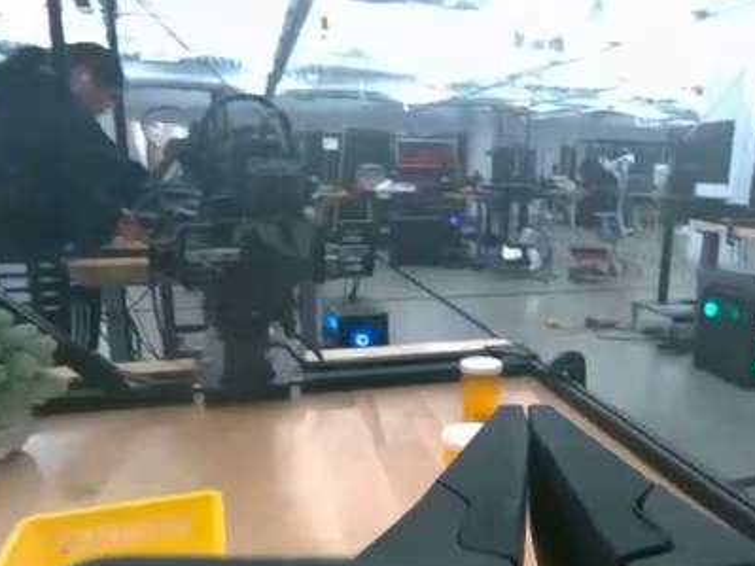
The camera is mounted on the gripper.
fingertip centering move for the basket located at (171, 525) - left 19.4cm and down 19.3cm
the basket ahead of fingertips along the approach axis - 22.2cm
